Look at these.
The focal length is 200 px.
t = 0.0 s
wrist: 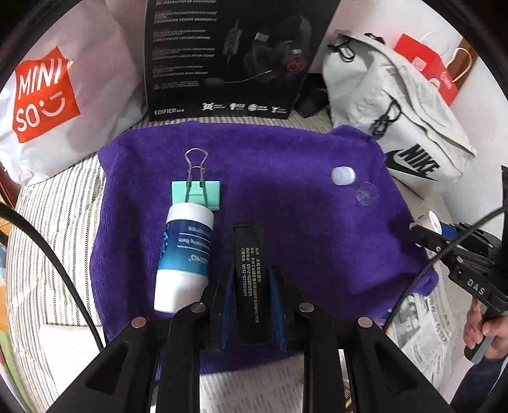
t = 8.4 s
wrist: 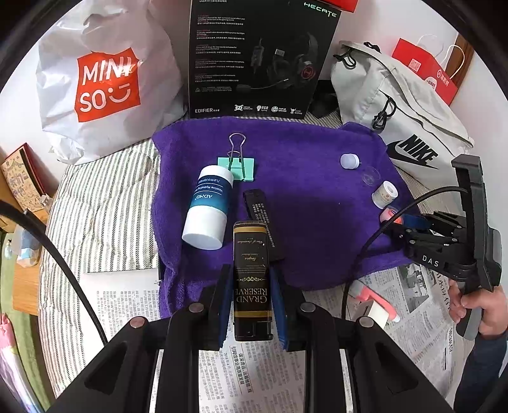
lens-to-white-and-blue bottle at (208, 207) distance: 6 in
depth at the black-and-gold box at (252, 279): 4 in
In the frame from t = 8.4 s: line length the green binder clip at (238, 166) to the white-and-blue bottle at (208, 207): 3 in
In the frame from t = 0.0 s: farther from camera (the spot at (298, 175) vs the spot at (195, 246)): The spot at (298, 175)
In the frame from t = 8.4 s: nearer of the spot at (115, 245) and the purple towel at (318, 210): The spot at (115, 245)
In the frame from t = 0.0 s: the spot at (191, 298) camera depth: 4 in
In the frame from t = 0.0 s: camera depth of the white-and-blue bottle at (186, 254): 5 in
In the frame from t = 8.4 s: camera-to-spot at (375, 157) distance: 11 in
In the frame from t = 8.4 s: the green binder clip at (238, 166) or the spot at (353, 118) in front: The green binder clip at (238, 166)
